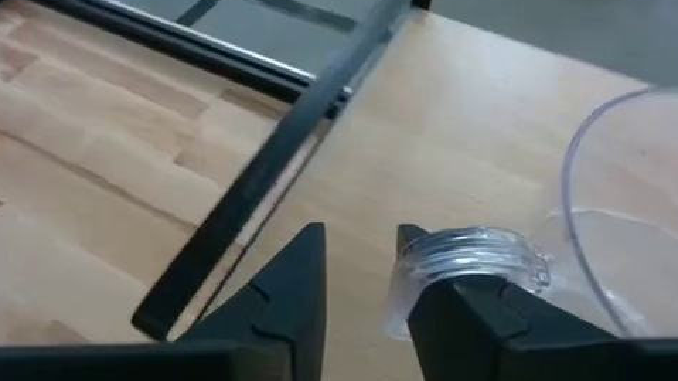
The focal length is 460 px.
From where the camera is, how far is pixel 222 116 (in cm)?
38.7

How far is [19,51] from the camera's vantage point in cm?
42.1

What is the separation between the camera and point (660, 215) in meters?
0.174

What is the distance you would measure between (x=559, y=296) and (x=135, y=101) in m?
0.363

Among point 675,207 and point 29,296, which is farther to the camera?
point 29,296

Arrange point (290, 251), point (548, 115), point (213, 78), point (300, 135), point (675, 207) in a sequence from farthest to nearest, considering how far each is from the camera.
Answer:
point (213, 78)
point (548, 115)
point (675, 207)
point (300, 135)
point (290, 251)

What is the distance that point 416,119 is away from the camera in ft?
0.644

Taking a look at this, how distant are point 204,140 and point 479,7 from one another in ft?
5.914

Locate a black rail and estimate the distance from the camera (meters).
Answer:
[302, 136], 0.150 meters

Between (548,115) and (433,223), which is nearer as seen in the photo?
(433,223)

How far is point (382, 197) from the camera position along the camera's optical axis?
0.573ft

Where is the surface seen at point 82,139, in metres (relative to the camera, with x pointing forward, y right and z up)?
(0.368, -0.210, 0.042)

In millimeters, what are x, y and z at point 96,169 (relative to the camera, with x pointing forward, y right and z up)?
(353, -189, 17)

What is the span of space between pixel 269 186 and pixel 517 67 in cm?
14.2

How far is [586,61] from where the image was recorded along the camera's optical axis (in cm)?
172.3

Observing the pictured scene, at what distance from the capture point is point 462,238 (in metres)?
0.087

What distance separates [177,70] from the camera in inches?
16.38

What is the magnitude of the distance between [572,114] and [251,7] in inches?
72.47
